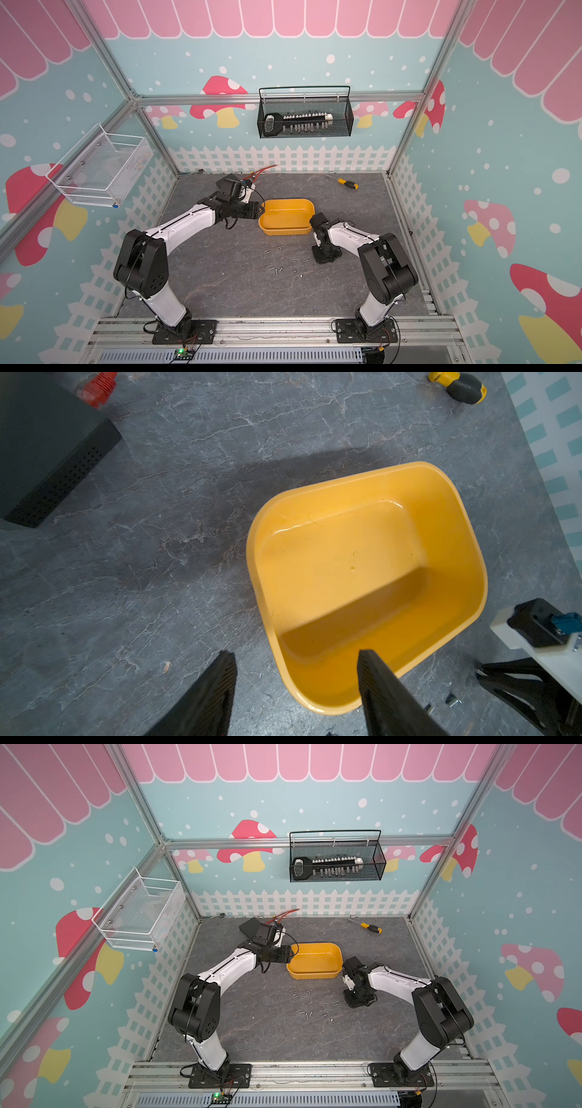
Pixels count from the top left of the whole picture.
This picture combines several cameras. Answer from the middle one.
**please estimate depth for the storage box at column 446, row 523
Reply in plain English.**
Measured from the camera, the storage box at column 446, row 523 is 9.7 in away.

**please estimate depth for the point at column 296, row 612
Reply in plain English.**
Measured from the camera, the point at column 296, row 612 is 8.3 in away.

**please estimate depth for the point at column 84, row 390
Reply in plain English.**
Measured from the camera, the point at column 84, row 390 is 6.7 in away.

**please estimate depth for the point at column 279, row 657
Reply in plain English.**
Measured from the camera, the point at column 279, row 657 is 5.5 in away.

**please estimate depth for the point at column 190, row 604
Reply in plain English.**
Measured from the camera, the point at column 190, row 604 is 7.3 in away.

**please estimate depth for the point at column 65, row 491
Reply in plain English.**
Measured from the camera, the point at column 65, row 491 is 6.6 in away.

